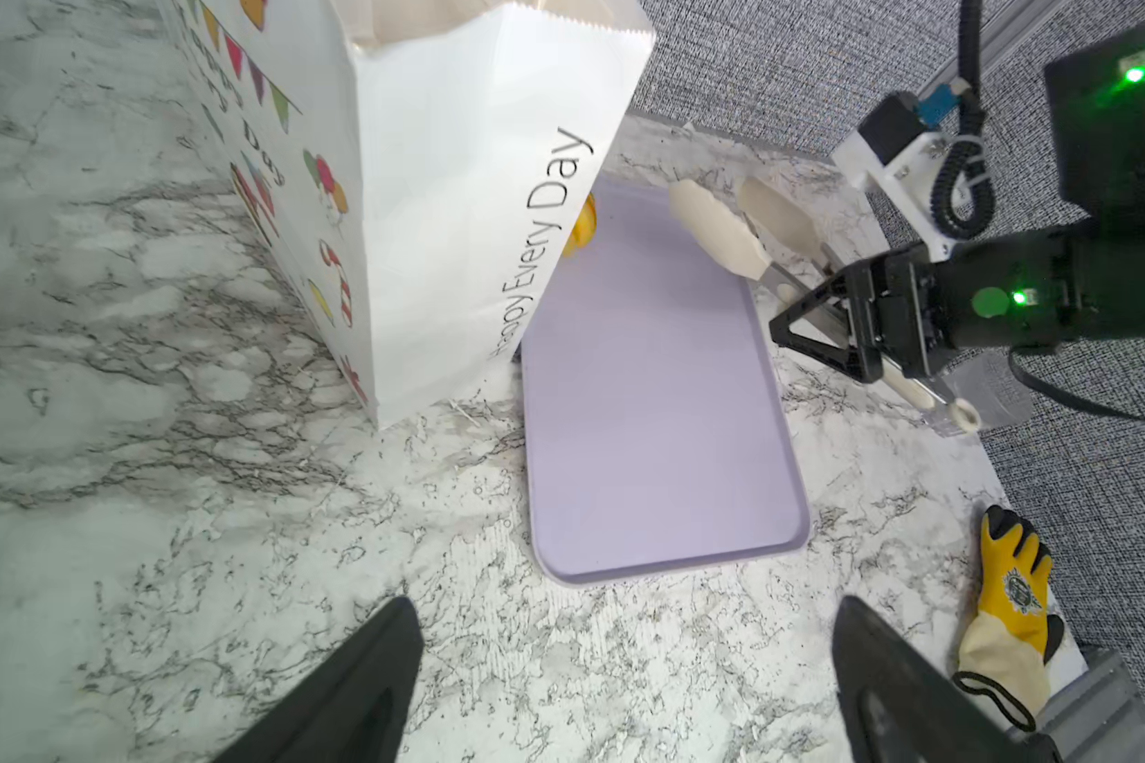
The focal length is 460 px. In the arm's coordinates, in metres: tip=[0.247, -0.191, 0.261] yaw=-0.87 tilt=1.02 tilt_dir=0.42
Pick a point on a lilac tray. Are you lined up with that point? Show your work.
Lilac tray: pixel (664, 476)
Where the gripper would land if lowered straight down: (451, 628)
Gap right in the image ≈ 0.160 m
Gap up in the image ≈ 0.107 m
Image right, in the arm's axes = (cos(yaw), sin(yaw)) = (cos(-0.87), sin(-0.87)) = (0.645, -0.764)
Image up, in the arm's axes = (-sin(yaw), cos(yaw)) = (0.764, 0.645)
Move = gap right * image right + gap up * image up = 0.160 * (0.645, -0.764) + 0.107 * (0.764, 0.645) = (0.185, -0.053) m
Target = tip + move = (0.247, -0.191) + (0.185, -0.053) = (0.432, -0.244) m
Distance to move = sqrt(0.185^2 + (-0.053)^2) = 0.192 m
Lined up (within 0.02 m)? 0.192 >= 0.02, so no
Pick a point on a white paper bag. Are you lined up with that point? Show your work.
White paper bag: pixel (415, 72)
Where the gripper would land if lowered straight down: (451, 628)
Gap right in the image ≈ -0.062 m
Gap up in the image ≈ 0.127 m
Image right, in the arm's axes = (cos(yaw), sin(yaw)) = (cos(-0.87), sin(-0.87)) = (0.645, -0.764)
Image up, in the arm's axes = (-sin(yaw), cos(yaw)) = (0.764, 0.645)
Move = gap right * image right + gap up * image up = -0.062 * (0.645, -0.764) + 0.127 * (0.764, 0.645) = (0.057, 0.129) m
Target = tip + move = (0.247, -0.191) + (0.057, 0.129) = (0.304, -0.062) m
Distance to move = sqrt(0.057^2 + 0.129^2) = 0.141 m
Lined up (within 0.02 m)? 0.141 >= 0.02, so no
